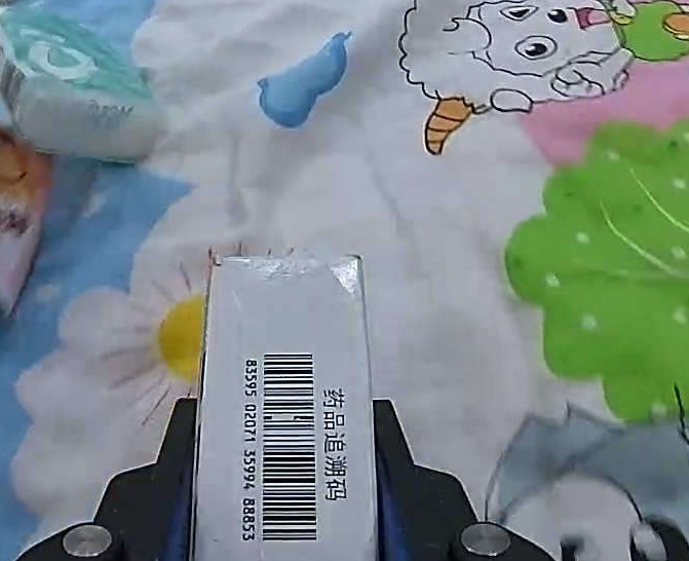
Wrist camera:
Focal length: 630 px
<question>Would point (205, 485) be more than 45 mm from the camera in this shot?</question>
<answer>Yes.</answer>
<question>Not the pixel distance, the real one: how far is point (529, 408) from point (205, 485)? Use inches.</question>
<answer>My estimate is 3.0 in.</answer>
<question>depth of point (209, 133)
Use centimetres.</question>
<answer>It's 21.3 cm away.</answer>
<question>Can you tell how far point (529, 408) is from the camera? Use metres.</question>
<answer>The depth is 0.137 m.</answer>
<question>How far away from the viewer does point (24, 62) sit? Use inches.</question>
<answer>Approximately 7.2 in.</answer>
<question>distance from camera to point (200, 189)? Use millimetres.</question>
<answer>199 mm.</answer>
